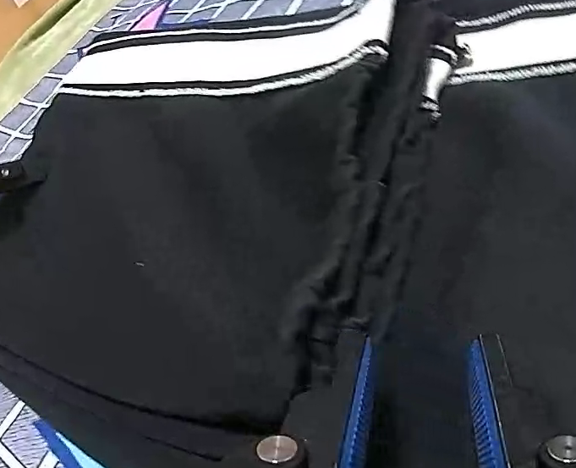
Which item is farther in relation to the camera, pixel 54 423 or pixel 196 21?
pixel 196 21

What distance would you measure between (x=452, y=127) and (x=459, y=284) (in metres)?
0.08

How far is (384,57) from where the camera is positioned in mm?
200

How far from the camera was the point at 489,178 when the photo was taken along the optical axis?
181 mm

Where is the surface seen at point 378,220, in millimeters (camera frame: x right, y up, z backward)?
(31, 5, -177)

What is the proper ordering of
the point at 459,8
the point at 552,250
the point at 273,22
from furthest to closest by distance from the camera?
1. the point at 273,22
2. the point at 459,8
3. the point at 552,250

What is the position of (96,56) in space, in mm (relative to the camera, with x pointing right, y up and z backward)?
(-149, 128, -358)

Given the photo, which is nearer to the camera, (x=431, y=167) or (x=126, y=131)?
(x=431, y=167)

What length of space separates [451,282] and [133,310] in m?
0.12

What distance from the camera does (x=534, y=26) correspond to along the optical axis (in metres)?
0.22

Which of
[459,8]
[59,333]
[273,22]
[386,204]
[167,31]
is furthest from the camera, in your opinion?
[167,31]

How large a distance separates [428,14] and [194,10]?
11.30 inches

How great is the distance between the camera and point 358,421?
0.09 meters

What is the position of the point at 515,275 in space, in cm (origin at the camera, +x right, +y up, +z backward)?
(7.1, -1.4, -15.2)

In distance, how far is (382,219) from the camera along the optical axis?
0.586ft

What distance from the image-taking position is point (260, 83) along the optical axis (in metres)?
0.26

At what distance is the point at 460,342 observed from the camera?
14.3 cm

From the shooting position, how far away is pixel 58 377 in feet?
0.66

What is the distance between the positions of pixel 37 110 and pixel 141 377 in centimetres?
38.3

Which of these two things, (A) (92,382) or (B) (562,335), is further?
(A) (92,382)

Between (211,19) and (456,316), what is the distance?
345mm

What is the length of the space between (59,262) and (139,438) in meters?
0.11

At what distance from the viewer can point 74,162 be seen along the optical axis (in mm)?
298
